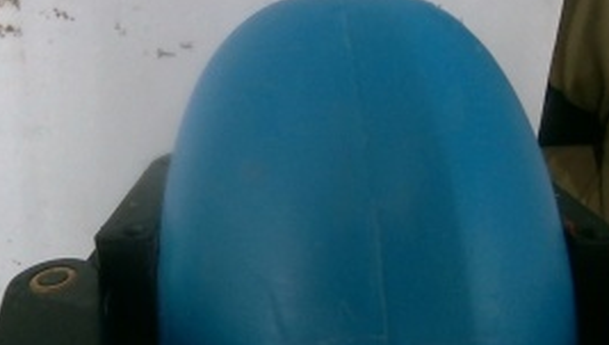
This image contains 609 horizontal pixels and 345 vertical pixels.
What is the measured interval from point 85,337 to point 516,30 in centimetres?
20.4

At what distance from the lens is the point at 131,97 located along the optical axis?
0.693ft

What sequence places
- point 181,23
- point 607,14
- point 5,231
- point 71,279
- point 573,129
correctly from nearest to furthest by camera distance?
point 71,279, point 181,23, point 5,231, point 607,14, point 573,129

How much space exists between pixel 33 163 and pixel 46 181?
10mm

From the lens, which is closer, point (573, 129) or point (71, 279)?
point (71, 279)

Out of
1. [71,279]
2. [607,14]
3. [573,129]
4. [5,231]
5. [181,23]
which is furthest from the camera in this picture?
[573,129]

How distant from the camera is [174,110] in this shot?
0.21 meters

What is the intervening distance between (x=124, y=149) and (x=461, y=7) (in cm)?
15.8

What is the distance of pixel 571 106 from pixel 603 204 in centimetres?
7.9

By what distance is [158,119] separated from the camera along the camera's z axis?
0.704 feet

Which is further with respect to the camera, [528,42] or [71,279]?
[528,42]

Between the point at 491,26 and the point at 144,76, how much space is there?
0.15 metres

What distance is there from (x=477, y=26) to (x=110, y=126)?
0.16 metres

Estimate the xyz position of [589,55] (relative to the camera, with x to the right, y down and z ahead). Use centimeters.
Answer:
(18.8, -7.7, 32.9)

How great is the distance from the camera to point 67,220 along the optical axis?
227 mm

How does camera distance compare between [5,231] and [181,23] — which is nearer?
[181,23]

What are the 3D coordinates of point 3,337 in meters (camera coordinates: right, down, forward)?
(-0.038, 0.021, 0.061)

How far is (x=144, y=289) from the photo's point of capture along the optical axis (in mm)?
78

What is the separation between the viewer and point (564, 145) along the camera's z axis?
401 mm

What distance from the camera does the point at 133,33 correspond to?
0.20 m

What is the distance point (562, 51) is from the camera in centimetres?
33.6

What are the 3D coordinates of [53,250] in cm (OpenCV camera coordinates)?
(-11.9, 3.7, 23.1)

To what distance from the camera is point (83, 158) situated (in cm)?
21.9
